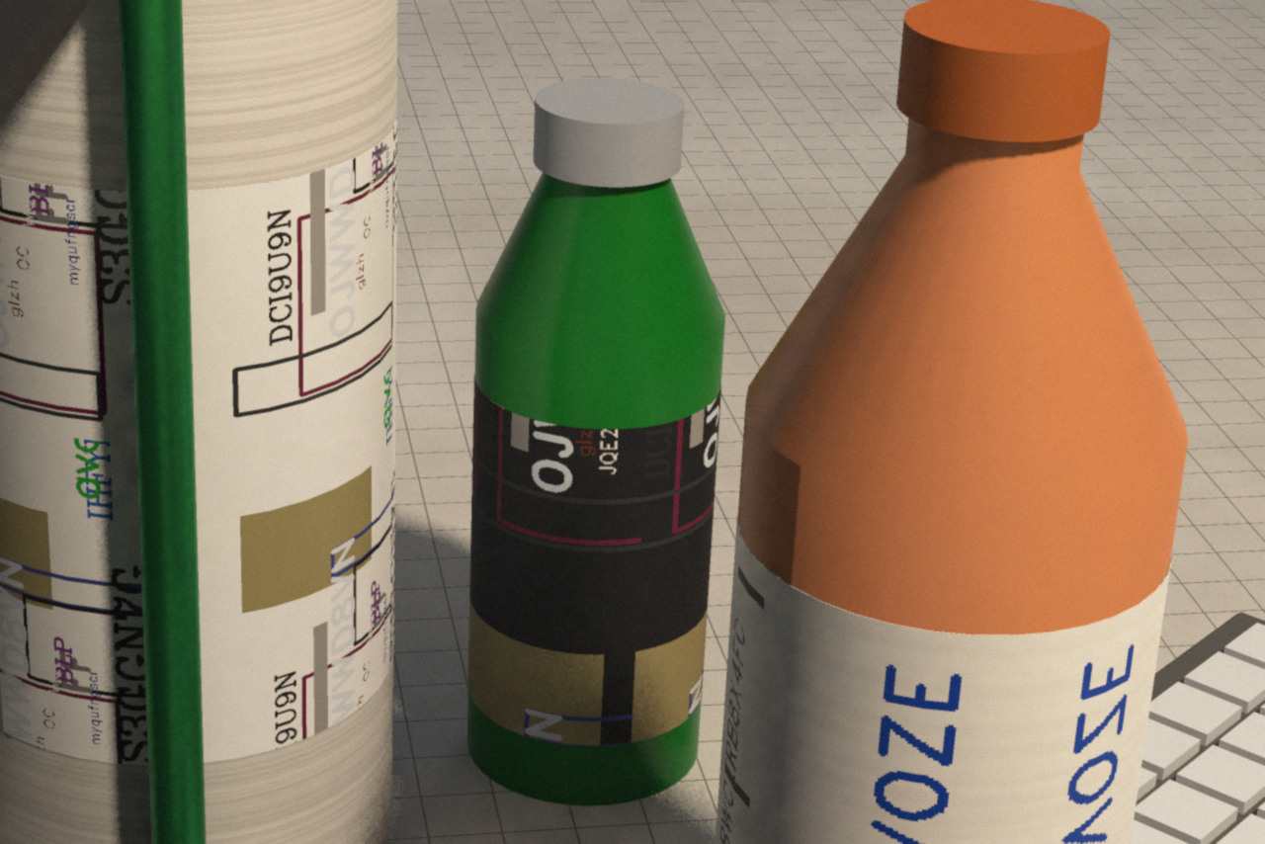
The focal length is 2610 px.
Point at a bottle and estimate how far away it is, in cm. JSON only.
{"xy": [594, 462], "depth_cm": 52.7}
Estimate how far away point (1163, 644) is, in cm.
63.7
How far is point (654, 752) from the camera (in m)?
0.56
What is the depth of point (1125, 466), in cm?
38.3
